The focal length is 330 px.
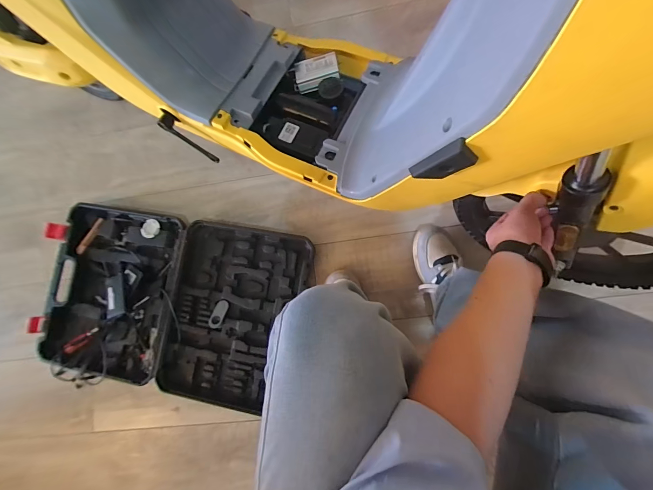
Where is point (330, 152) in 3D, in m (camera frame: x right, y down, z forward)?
(0.007, -0.151, 0.531)

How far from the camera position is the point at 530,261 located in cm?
37.2

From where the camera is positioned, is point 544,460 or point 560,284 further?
point 560,284

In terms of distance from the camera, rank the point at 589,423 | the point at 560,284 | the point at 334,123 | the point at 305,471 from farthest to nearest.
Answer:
the point at 560,284 → the point at 334,123 → the point at 589,423 → the point at 305,471

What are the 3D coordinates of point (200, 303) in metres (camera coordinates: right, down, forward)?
(-0.299, 0.139, 0.775)

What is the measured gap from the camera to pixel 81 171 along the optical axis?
2.891 ft

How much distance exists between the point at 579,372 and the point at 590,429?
5.5cm

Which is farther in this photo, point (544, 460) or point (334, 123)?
point (334, 123)

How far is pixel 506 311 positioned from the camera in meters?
0.333

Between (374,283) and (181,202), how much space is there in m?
0.529

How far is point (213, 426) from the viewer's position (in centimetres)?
76.1

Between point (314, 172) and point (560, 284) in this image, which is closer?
point (314, 172)

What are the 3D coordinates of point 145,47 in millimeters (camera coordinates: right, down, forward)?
(-273, -299, 494)

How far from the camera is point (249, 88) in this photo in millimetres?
565

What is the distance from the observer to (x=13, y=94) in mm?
982

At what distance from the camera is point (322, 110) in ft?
1.916

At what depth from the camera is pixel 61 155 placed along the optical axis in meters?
0.878

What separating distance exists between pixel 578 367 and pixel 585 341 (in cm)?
3.8

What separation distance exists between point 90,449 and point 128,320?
0.373 m

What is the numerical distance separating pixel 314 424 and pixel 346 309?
8.9 cm

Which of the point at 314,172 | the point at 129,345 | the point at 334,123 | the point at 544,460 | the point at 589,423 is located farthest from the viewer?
the point at 129,345

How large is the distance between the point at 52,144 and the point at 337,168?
82.9 cm

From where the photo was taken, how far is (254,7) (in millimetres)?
879
